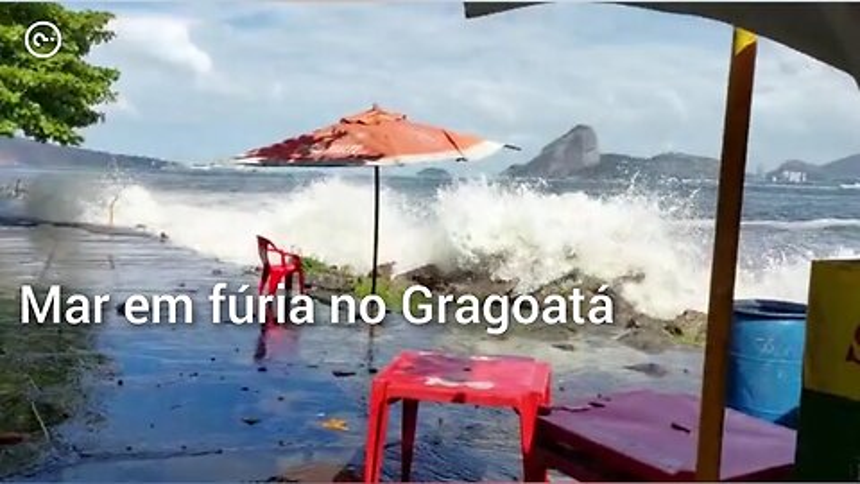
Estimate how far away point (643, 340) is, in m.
7.965
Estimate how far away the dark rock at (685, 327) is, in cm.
852.7
